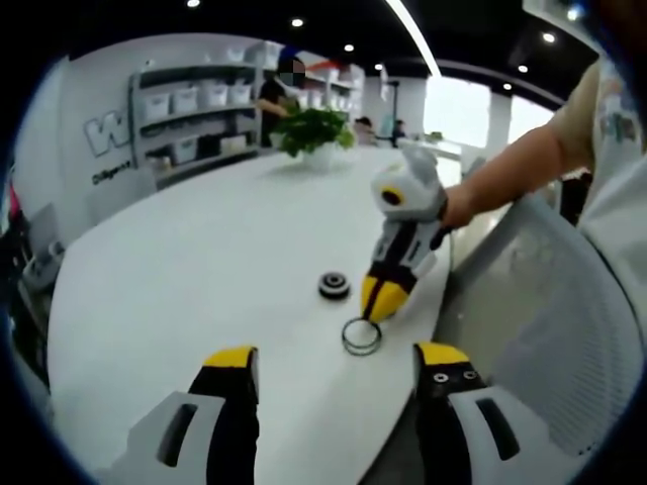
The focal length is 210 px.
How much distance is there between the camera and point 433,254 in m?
0.209

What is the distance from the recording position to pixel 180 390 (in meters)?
0.155

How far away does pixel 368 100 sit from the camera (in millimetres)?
4195

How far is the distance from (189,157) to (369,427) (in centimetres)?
248.8

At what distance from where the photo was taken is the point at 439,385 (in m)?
0.064

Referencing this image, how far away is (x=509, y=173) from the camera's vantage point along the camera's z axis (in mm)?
210

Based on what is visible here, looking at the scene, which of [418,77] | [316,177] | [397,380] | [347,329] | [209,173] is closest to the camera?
[397,380]

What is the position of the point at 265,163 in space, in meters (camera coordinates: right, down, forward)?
(-0.364, -0.471, 1.087)

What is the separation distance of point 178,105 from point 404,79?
4733mm

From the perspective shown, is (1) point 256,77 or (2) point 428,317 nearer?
(2) point 428,317

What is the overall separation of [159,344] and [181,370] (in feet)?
0.200

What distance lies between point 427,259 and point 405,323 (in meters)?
0.096

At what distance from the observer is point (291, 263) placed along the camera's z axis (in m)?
0.354

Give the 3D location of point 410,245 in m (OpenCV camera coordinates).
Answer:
(0.088, -0.004, 0.226)

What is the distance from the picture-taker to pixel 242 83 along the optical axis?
196.7 centimetres

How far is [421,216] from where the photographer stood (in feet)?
0.738

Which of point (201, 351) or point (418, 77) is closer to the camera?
point (201, 351)
